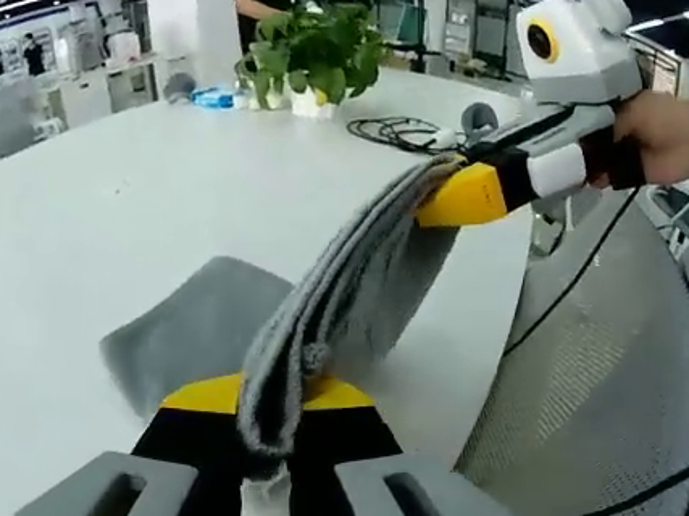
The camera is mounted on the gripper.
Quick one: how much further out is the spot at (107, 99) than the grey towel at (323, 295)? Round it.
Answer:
approx. 185 centimeters
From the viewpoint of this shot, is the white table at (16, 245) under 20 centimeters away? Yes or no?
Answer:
no
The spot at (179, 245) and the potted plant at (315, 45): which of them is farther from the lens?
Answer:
the potted plant at (315, 45)
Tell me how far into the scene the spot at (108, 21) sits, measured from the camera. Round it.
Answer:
approx. 402 centimeters
